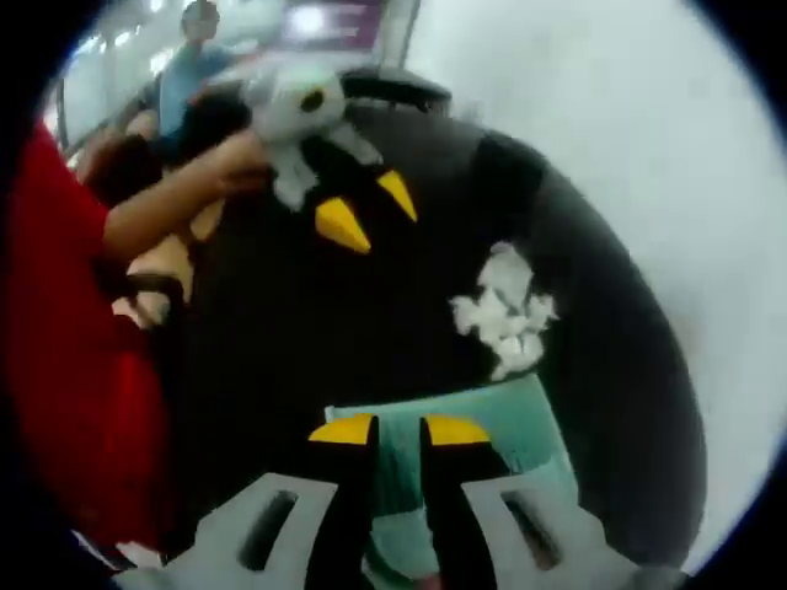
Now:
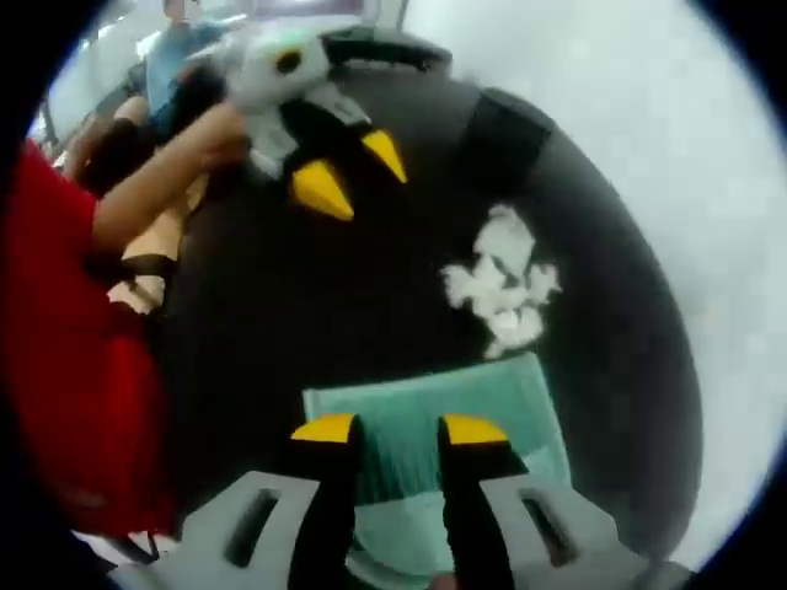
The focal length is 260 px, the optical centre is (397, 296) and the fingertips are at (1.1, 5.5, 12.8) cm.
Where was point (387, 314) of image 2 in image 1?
[401, 339]
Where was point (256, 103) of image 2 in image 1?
[280, 138]
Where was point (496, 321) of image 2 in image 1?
[500, 346]
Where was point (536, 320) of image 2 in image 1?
[537, 345]
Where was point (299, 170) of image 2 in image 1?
[321, 204]
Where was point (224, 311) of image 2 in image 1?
[238, 330]
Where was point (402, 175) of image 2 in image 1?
[414, 214]
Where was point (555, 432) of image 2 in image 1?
[560, 449]
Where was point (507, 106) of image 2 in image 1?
[507, 150]
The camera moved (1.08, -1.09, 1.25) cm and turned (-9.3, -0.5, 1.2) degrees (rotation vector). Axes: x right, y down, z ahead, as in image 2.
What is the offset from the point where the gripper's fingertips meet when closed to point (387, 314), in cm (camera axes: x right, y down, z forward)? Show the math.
Same point in image 1: (401, 339)
Lens distortion: small
With the camera's turn undone = (401, 339) rotated by (9.3, 0.5, -1.2) degrees = (404, 296)
Disparity in y = 296 − 314 = -18 px
Pixels from centre = 296 − 296 = 0 px
Depth = (focal length × move down − pixels from centre × move ahead) ÷ disparity = (260 × (-1.09) − 0 × 1.25) ÷ (-18) = (-283.4 − 0) ÷ (-18) = -283.4 ÷ (-18) = 15.7 cm
Right of the camera = (x − centre x) × depth ÷ focal length = (387 − 397) × 15.7 ÷ 260 = -0.6 cm
Down from the camera = (y − centre y) × depth ÷ focal length = (314 − 296) × 15.7 ÷ 260 = 1.1 cm
Offset = (right, down, depth) − fingertips = (-0.6, 1.1, 15.7) − (1.1, 5.5, 12.8) = (-1.7, -4.4, 2.9) cm
Between the fingers? no
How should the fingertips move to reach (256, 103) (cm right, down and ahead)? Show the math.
Same point in image 1: (280, 138)
Lens distortion: too large to triangulate
Depth by eye ≈ 13.6 cm
Right of the camera ≈ -10.8 cm
Down from the camera ≈ -14.9 cm
Offset = (right, down, depth) − fingertips = (-10.8, -14.9, 13.6) − (1.1, 5.5, 12.8) = (-11.9, -20.4, 0.8) cm
Between the fingers? no
